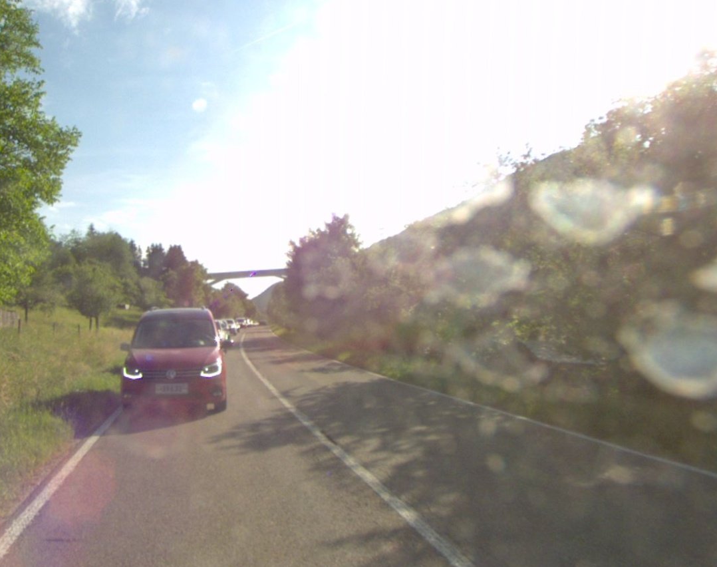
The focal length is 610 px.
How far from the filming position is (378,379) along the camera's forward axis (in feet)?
51.4

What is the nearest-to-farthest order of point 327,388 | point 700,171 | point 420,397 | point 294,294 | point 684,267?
point 684,267 < point 700,171 < point 420,397 < point 327,388 < point 294,294

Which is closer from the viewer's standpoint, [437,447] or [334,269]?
[437,447]

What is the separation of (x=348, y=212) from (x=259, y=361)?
24.8 m

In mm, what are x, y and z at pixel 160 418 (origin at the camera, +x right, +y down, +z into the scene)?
(-3338, 2273, 9575)

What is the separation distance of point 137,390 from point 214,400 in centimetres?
140

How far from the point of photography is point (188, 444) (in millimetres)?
7622

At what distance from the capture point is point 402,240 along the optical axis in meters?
35.0

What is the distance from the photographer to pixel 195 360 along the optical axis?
9.54 metres

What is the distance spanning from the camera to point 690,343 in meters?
8.75

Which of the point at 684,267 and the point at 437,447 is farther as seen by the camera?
the point at 684,267

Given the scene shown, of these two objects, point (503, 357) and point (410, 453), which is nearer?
point (410, 453)

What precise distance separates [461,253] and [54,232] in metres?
10.4

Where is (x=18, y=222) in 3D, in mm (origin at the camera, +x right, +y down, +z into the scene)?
(-9120, -1719, 14626)

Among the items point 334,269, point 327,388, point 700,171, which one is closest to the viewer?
point 700,171

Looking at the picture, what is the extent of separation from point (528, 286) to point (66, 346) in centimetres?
1443

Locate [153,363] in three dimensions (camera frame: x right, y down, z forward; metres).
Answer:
(-3.32, 1.28, 9.25)

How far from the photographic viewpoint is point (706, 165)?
990 cm

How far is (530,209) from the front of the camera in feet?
56.4

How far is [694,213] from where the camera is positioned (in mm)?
9740

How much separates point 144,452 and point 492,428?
485cm

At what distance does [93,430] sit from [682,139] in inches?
387

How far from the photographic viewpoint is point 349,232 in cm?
4643
